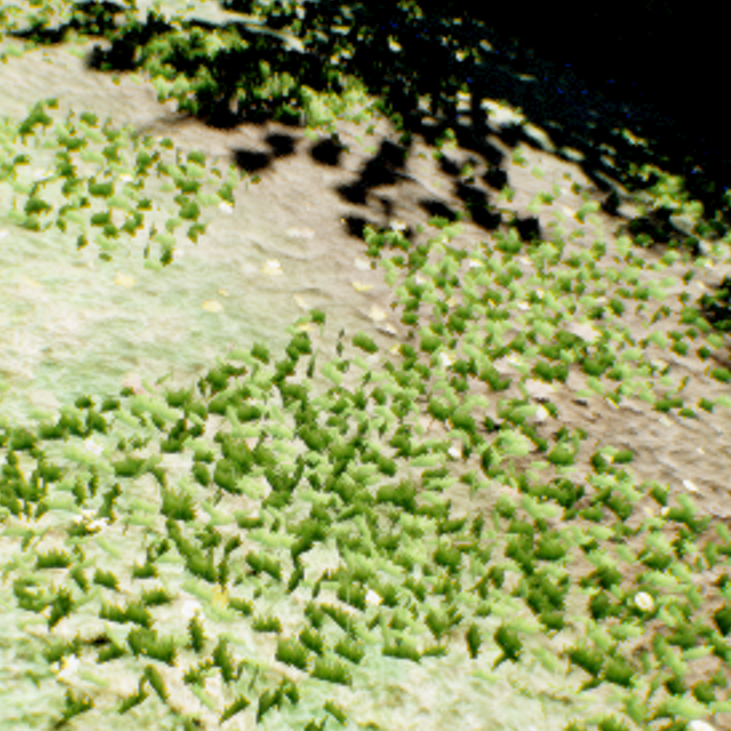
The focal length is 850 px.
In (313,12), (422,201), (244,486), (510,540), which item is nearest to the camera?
(244,486)

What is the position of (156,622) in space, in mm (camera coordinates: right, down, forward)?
(-621, 764, 2422)

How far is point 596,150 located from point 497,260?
11.2 feet

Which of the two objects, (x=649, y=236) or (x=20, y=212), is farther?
(x=649, y=236)

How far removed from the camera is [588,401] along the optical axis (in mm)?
4219

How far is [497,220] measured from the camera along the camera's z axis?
19.6 feet

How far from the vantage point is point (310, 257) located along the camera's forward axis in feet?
15.0

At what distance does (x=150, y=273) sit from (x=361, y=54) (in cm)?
527

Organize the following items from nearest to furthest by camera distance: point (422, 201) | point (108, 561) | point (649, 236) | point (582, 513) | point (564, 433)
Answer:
point (108, 561) → point (582, 513) → point (564, 433) → point (422, 201) → point (649, 236)

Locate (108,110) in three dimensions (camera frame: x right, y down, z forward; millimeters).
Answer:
(-1702, -1646, 5634)

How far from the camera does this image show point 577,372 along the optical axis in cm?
442

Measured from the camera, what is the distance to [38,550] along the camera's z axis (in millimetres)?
2486

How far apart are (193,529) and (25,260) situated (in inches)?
67.5

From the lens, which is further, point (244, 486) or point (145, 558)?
point (244, 486)

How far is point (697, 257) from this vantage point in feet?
21.3

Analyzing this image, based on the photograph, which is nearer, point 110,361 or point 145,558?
point 145,558

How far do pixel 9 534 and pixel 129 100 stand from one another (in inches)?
166

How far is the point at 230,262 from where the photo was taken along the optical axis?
14.1 ft

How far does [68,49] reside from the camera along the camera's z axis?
20.7ft

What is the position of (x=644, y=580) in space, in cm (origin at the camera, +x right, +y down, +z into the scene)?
(101, 80, 316)

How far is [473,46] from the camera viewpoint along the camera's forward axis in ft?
34.7

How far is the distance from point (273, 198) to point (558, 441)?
2400 mm

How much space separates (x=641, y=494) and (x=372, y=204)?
2.86 m
